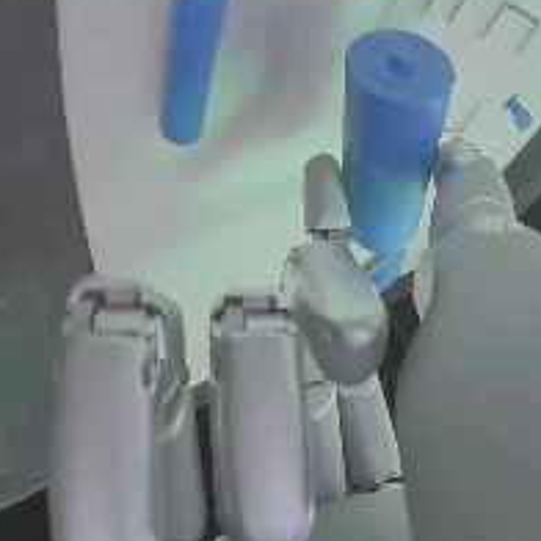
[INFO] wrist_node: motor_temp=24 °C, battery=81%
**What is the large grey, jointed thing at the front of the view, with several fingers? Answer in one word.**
Hand

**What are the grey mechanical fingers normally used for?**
Gripping and holding objects

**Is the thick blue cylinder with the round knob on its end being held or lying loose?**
Being held

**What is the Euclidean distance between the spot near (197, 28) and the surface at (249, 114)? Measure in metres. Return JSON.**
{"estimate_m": 0.051}

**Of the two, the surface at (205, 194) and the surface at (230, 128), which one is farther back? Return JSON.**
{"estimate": "surface at (205, 194)"}

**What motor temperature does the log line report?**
24 °C

